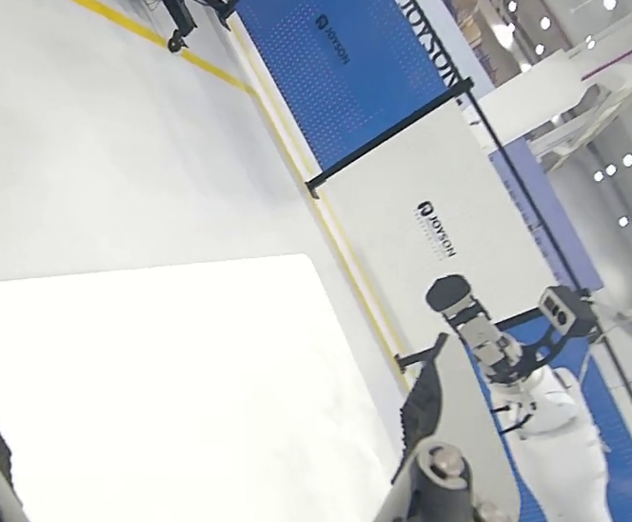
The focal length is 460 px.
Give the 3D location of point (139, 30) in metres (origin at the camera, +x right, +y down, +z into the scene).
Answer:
(-0.878, -1.172, 2.282)

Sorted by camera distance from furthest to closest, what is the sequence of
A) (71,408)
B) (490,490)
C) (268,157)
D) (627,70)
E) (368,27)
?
(627,70), (368,27), (268,157), (71,408), (490,490)

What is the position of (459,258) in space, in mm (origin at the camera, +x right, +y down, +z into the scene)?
(913, -5, 3273)

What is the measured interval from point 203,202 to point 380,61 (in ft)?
6.446

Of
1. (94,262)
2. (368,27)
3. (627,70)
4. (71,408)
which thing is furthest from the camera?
(627,70)

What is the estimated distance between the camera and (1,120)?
1.166m

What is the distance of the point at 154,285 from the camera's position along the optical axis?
470 mm

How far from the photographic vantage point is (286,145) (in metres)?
3.602

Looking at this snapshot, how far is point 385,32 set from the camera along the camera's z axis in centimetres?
336.6

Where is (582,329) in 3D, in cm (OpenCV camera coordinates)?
(32.3, 8.5, 62.9)

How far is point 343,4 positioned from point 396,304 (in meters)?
2.111

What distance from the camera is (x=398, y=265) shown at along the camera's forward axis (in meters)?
3.413

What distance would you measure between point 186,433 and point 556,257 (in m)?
3.131

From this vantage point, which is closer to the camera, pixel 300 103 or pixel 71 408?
pixel 71 408

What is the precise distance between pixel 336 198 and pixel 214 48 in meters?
1.356

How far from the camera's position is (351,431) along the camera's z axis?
76.4 centimetres

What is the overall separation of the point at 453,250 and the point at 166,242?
2.196 m

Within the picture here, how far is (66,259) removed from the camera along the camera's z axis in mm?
1141

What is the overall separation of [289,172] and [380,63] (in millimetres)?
930

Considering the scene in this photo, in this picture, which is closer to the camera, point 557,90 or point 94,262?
point 94,262

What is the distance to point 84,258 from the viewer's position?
1.203 metres

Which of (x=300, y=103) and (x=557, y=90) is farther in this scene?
(x=557, y=90)

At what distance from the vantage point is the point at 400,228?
11.170ft
